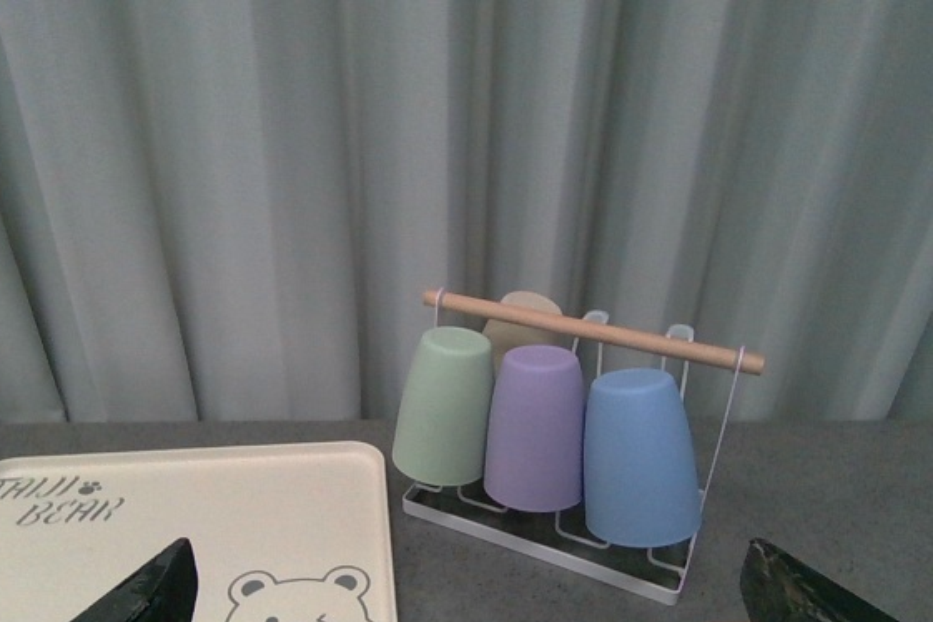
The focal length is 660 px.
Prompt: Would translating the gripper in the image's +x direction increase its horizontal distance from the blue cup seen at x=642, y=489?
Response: No.

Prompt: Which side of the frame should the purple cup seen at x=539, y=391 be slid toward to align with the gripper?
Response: Left.

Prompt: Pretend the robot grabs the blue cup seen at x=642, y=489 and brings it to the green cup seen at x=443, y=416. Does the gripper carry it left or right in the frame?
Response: Left.

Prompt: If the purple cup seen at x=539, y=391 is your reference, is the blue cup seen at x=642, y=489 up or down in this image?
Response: Down.

